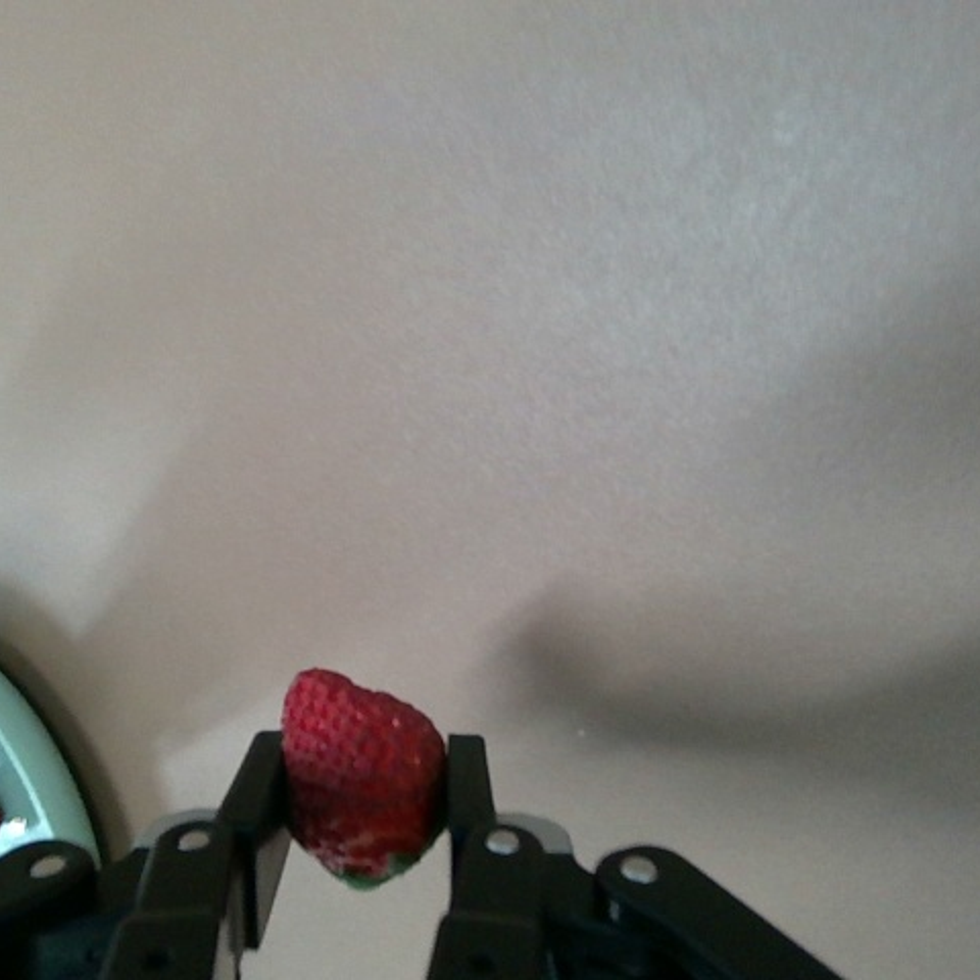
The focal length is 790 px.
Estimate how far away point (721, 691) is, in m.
0.174
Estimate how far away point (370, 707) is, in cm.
14.4
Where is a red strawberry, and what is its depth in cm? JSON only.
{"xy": [364, 754], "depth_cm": 13.7}
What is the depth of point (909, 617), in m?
0.150
